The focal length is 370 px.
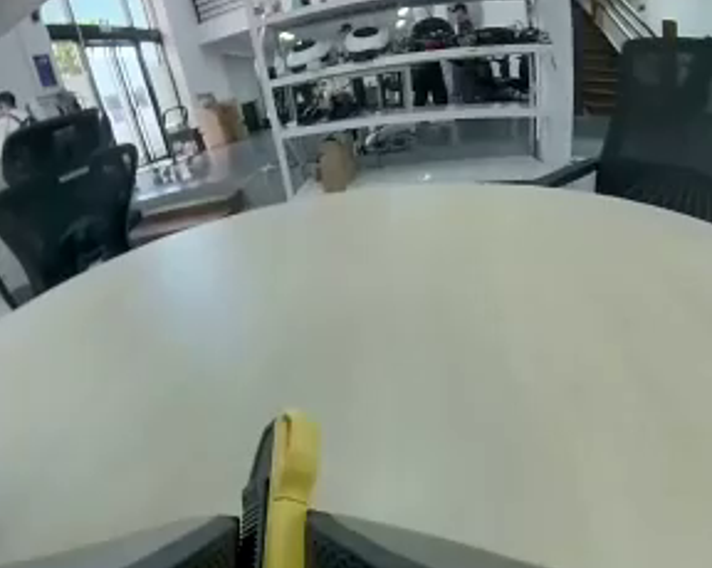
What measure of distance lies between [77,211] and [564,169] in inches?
54.01

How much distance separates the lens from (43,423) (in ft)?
0.60

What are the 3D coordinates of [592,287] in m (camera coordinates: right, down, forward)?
(0.169, -0.001, 0.256)

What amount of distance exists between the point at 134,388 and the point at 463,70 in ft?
13.82

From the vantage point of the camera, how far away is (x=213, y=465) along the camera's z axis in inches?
6.12

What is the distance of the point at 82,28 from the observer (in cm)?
405.0

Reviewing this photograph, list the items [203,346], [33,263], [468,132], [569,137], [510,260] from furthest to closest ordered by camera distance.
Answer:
[468,132] → [569,137] → [33,263] → [510,260] → [203,346]

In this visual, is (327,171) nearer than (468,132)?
Yes

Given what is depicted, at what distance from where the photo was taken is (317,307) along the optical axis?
0.901 ft

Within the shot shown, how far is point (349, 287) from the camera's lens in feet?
0.97

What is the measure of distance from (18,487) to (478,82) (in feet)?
14.36

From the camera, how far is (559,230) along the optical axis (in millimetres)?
341

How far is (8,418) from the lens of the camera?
18.8 centimetres

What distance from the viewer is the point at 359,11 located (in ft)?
7.76

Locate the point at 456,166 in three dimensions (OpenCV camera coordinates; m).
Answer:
(0.779, -0.901, 2.892)

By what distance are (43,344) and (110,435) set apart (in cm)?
19.3

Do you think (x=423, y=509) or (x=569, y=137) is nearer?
(x=423, y=509)

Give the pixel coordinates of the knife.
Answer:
(283, 477)
